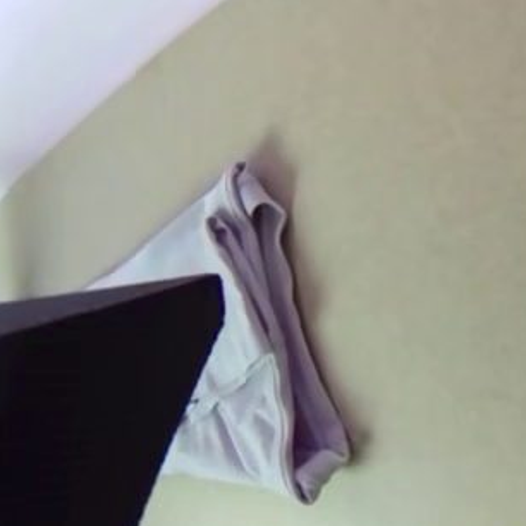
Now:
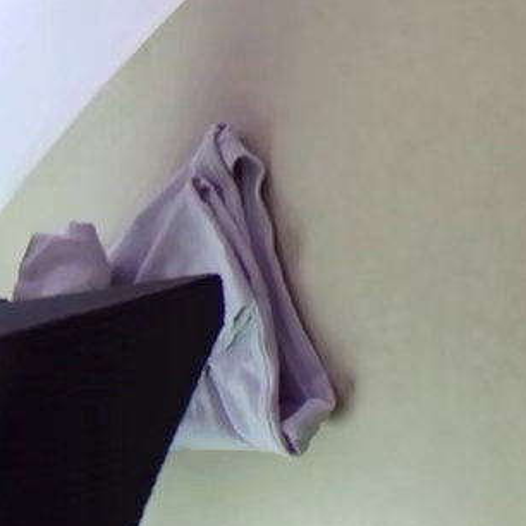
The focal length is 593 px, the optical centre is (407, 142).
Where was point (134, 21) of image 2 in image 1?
[147, 33]
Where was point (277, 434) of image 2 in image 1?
[289, 481]
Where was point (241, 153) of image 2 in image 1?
[261, 199]
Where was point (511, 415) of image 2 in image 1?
[525, 484]
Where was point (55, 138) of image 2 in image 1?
[59, 137]
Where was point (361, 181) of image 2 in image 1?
[388, 244]
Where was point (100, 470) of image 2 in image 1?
on the gripper
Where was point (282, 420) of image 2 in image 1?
[295, 468]
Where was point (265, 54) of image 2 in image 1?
[289, 93]
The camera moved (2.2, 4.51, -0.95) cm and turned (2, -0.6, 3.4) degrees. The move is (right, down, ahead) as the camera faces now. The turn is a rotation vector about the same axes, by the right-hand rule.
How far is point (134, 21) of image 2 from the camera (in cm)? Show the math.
In image 1: (147, 33)
Lens distortion: too large to triangulate
Depth by eye ≈ 49.5 cm
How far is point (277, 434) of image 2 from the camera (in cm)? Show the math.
In image 1: (289, 481)
Lens distortion: too large to triangulate
Depth by eye ≈ 30.1 cm
